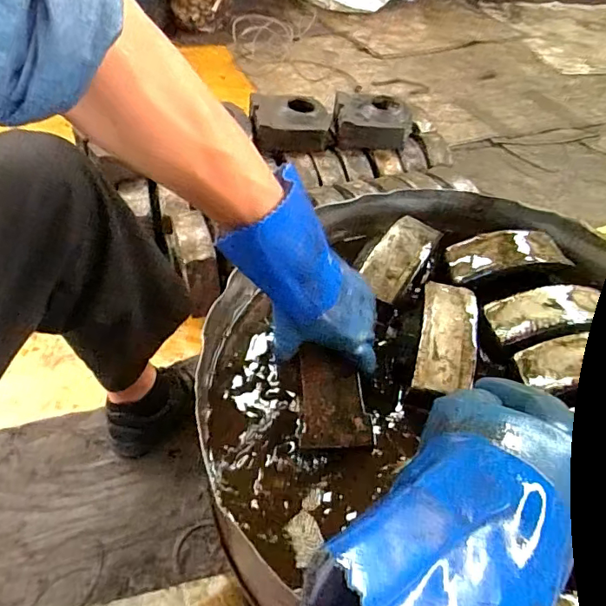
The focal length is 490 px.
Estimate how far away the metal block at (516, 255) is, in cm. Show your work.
Edge pixels: (446, 263), (557, 245)
Actual span: about 14.3 cm
Span in the image = sqrt((557 - 446)^2 + (263 - 245)^2) = 112 px
Depth = focal length * actual span / span in the image = 490 * 14.3 / 112 = 62.6 cm
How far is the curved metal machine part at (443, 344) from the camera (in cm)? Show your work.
Edge pixels: (455, 286), (441, 393)
Actual span: about 11.9 cm
Span in the image = sqrt((455 - 441)^2 + (393 - 286)^2) = 108 px
Depth = focal length * actual span / span in the image = 490 * 11.9 / 108 = 54.0 cm
